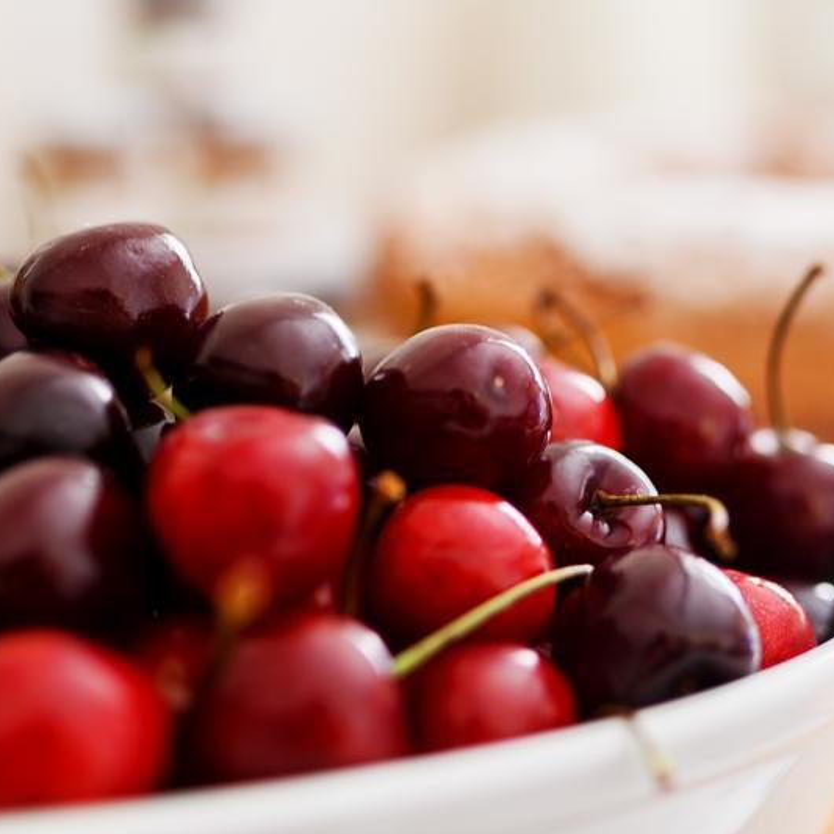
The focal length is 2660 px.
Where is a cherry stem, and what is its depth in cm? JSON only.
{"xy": [479, 618], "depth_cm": 29.8}
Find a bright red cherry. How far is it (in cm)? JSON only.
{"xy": [36, 725], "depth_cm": 26.8}
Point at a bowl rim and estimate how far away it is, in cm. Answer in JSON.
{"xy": [501, 765], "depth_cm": 27.5}
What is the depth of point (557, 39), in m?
0.941
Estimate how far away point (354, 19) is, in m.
0.926
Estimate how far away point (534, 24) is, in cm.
94.5
